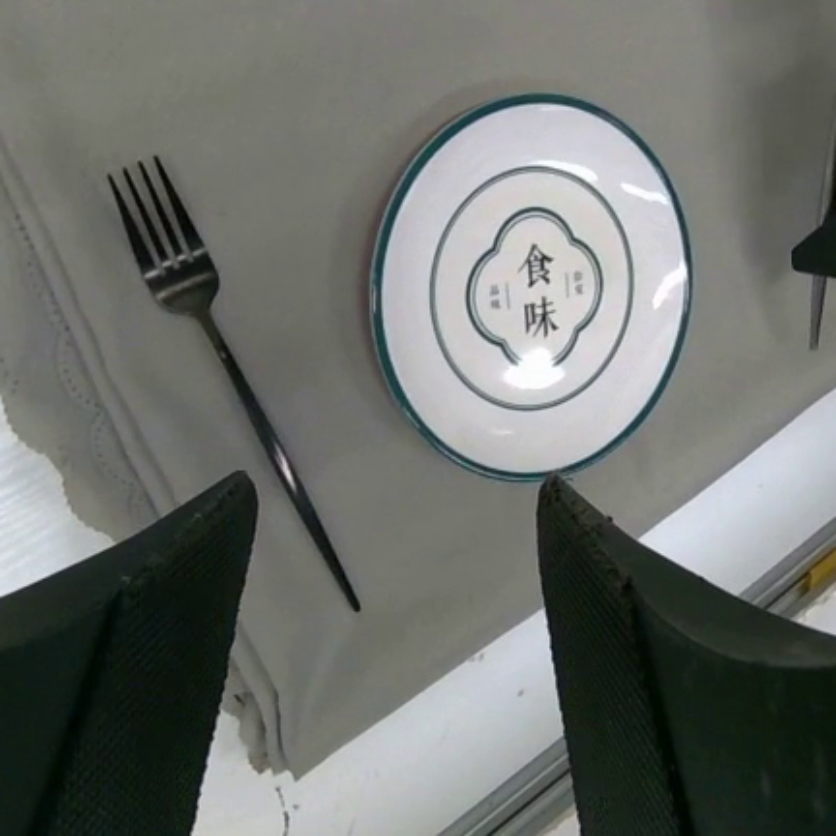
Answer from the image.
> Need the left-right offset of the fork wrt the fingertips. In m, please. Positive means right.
-0.092
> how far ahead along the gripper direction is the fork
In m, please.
0.147
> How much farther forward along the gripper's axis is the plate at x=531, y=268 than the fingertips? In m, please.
0.202
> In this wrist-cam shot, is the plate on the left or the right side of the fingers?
right
